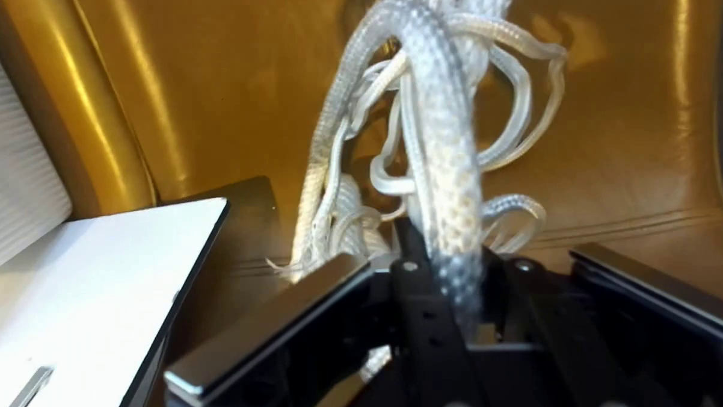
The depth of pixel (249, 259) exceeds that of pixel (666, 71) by 7.8 centimeters.
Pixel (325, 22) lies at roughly 31.0 centimeters from the camera.
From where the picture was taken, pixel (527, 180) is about 33.3 centimeters away.
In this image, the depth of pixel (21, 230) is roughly 33.0 centimeters.
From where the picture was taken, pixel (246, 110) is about 33.7 centimeters away.
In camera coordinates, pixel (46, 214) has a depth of 35.4 centimeters.
